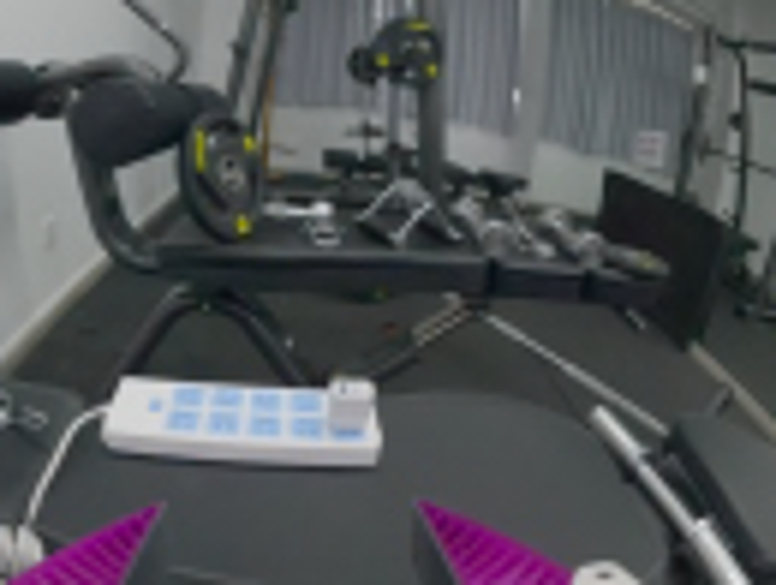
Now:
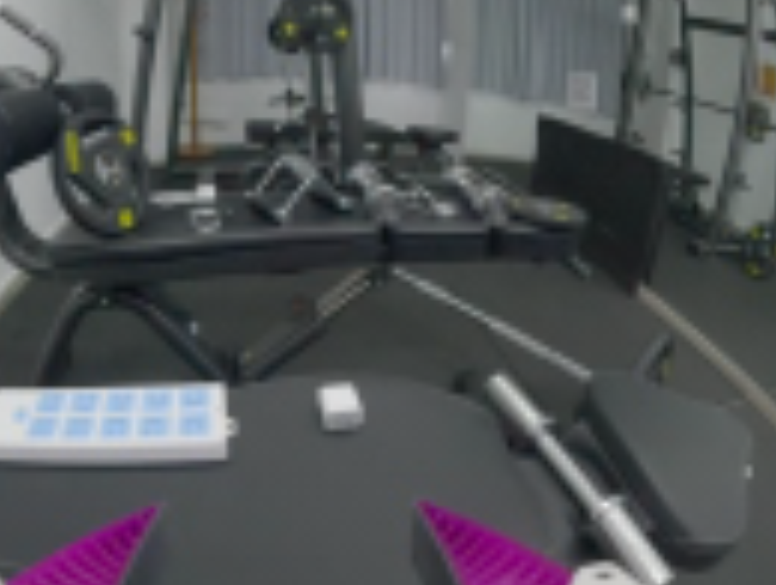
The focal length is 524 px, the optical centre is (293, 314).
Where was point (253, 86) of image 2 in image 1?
[327, 116]
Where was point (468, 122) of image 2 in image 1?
[535, 171]
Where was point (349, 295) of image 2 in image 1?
[446, 325]
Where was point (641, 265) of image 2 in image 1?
[695, 324]
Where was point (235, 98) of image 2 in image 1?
[308, 126]
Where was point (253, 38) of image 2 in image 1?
[331, 68]
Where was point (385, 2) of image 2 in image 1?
[460, 44]
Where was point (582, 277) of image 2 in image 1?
[639, 331]
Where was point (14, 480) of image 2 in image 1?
[146, 471]
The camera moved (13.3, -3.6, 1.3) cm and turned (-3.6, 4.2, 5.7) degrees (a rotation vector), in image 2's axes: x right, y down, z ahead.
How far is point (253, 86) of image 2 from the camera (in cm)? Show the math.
Match in image 1: (327, 116)
Lens distortion: too large to triangulate
Depth by eye ≈ 422.8 cm
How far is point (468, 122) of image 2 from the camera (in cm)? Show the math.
Match in image 1: (535, 171)
Lens distortion: too large to triangulate
Depth by eye ≈ 454.7 cm
